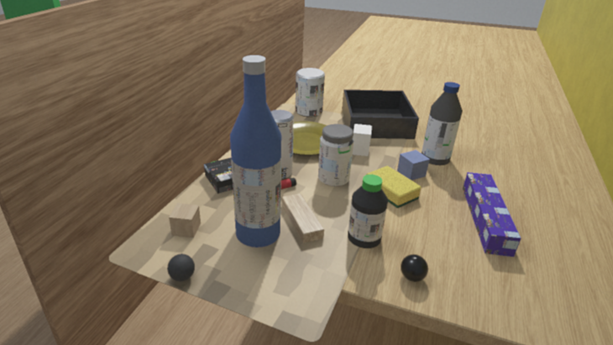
Is the separation between the ball @ [180, 267] and the camera under 140 cm? (Y/N)
Y

Depth of point [575, 124] minus depth of point [607, 227]? Use centimetres.
35.4

What is the distance between the camera and the bottle @ [442, 126]? Use centimetres.
88.8

What is the distance between the camera and the block @ [302, 218]? Use centimetres.
72.8

If I'm looking through this camera, how far away is point [325, 187]? Use centimetres.
84.6

Please compute the straight-line distance between the bottle @ [442, 126] and the ball @ [180, 267]. Use centimetres.
58.6

Of point [107, 82] and point [277, 191], which lies nearer to the camera?
point [277, 191]

